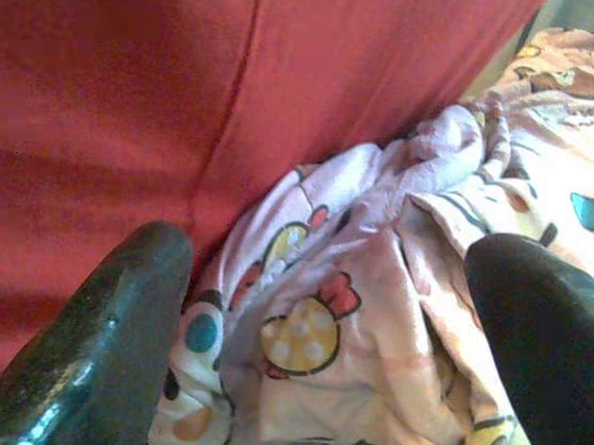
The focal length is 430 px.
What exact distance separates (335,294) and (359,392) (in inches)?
2.83

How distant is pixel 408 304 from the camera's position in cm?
29.9

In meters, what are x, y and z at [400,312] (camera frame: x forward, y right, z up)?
(0.298, 0.072, -0.064)

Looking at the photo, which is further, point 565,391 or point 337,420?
point 337,420

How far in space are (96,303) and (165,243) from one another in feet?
0.079

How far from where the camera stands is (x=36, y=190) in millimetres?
157

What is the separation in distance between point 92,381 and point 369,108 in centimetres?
43.3

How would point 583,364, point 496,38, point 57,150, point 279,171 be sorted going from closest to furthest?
point 583,364
point 57,150
point 279,171
point 496,38

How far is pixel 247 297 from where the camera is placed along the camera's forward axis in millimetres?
344

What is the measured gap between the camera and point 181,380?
30.2 centimetres

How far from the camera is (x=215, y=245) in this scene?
0.362 meters

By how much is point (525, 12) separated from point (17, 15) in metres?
0.644

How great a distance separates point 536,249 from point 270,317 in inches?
10.67

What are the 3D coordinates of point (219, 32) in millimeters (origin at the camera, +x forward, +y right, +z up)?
(164, -30, 74)

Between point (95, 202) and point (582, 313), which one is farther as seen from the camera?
point (95, 202)

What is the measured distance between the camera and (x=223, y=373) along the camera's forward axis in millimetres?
335

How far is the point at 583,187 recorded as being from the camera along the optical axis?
465mm

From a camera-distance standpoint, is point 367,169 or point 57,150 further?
point 367,169

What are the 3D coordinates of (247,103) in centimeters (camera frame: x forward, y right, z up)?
(22.0, -2.6, 6.2)

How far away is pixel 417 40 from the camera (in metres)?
0.396

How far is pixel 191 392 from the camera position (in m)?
0.303

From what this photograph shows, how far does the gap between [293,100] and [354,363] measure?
0.184m

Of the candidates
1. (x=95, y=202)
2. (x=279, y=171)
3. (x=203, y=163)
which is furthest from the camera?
(x=279, y=171)
